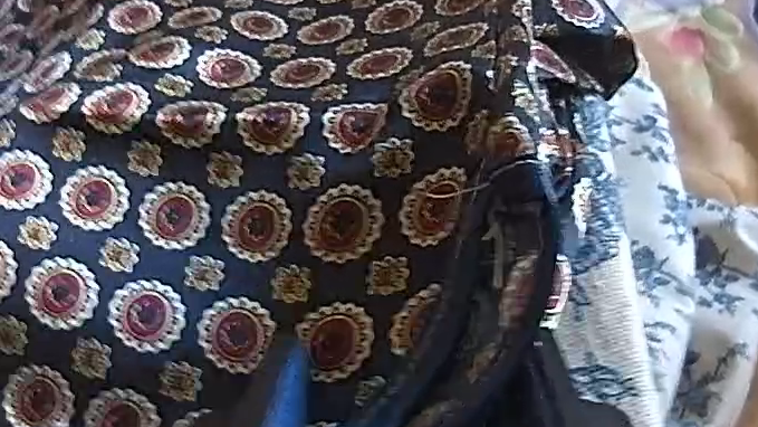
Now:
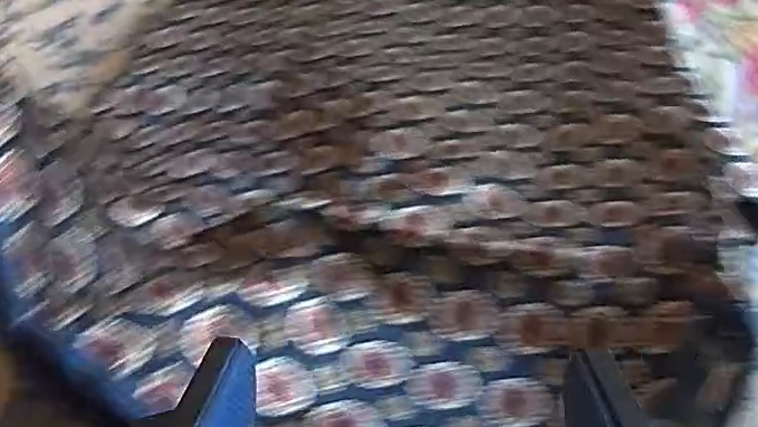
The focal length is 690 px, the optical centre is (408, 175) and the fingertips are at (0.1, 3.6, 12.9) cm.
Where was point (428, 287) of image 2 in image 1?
[129, 183]
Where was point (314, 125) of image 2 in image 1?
[59, 15]
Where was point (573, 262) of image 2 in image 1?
[310, 129]
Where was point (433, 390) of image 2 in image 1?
[123, 328]
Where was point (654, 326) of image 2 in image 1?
[421, 207]
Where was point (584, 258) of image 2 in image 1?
[325, 123]
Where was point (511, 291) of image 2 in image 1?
[236, 177]
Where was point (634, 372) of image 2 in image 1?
[387, 278]
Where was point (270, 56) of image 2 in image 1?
out of view
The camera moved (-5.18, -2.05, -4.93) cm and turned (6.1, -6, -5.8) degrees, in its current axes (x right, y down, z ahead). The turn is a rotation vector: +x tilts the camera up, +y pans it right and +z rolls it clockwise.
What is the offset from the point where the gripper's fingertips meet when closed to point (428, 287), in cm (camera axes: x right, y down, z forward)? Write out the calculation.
Match in image 1: (129, 183)
Lens distortion: large, but it has little effect on this depth
Corrected for the turn = (129, 183) rotated by (-6.1, 6, 5.8) degrees = (206, 231)
Shift in x = 206 - 428 = -222 px
Pixels from centre = 206 - 408 = -202 px
Depth = (focal length × move right - pixels from centre × move ahead) / shift = (690 × (-5.18) - (-202) × (-4.93)) / (-222) = (-3574.2 - 995.86) / (-222) = -4570.06 / (-222) = 20.6 cm
Right of the camera = (x - centre x) × depth / focal length = (428 - 408) × 20.6 / 690 = 0.6 cm
Down from the camera = (y - centre y) × depth / focal length = (287 - 175) × 20.6 / 690 = 3.3 cm
Offset = (right, down, depth) - fingertips = (0.6, 3.3, 20.6) - (0.1, 3.6, 12.9) = (0.5, -0.3, 7.7) cm
Between the fingers? no
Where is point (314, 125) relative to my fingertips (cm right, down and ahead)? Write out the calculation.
Match in image 1: (59, 15)
Lens distortion: too large to triangulate
Depth by eye ≈ 27.4 cm
Right of the camera = (x - centre x) × depth / focal length = (314 - 408) × 27.4 / 690 = -3.7 cm
Down from the camera = (y - centre y) × depth / focal length = (125 - 175) × 27.4 / 690 = -2.0 cm
Offset = (right, down, depth) - fingertips = (-3.7, -2.0, 27.4) - (0.1, 3.6, 12.9) = (-3.8, -5.6, 14.5) cm
Between the fingers? no
